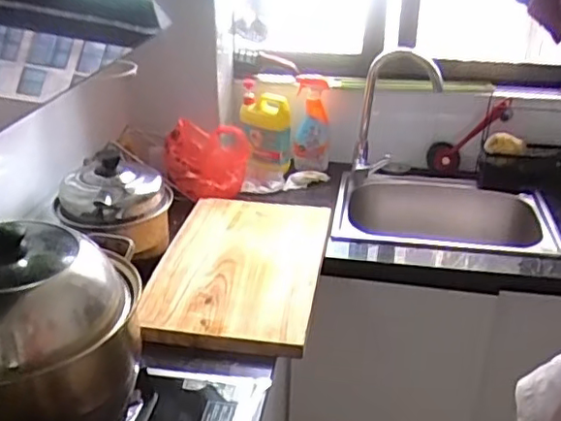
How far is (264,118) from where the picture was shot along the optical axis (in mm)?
1707

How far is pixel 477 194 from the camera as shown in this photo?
1729 mm

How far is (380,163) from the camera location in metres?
1.711

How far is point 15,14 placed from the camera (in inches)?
67.94

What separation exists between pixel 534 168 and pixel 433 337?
0.564 meters

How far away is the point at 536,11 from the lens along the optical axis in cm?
155.0

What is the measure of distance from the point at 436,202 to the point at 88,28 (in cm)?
107.8

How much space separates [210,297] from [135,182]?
0.289m

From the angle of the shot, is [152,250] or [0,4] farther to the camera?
[0,4]

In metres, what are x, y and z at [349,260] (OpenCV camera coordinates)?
(0.154, 0.111, 1.384)

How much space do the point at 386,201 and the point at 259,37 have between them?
1.923ft

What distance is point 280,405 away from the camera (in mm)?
1663

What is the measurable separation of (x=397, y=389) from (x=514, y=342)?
0.327 m

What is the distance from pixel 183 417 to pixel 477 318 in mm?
793

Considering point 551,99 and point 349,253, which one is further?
point 551,99

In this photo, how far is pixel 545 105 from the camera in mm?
1660

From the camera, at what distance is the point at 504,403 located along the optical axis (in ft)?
5.256

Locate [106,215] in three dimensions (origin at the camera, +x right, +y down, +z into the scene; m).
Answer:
(-0.336, 0.010, 1.199)

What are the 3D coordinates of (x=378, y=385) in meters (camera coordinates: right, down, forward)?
(0.257, 0.459, 1.623)

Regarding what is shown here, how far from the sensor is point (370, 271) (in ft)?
4.546

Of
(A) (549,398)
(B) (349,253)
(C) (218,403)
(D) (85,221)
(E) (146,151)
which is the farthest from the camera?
(E) (146,151)

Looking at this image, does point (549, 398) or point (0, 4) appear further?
point (0, 4)

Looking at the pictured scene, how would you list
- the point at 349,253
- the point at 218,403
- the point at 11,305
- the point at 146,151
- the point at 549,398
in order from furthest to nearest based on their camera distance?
the point at 146,151 → the point at 349,253 → the point at 218,403 → the point at 11,305 → the point at 549,398
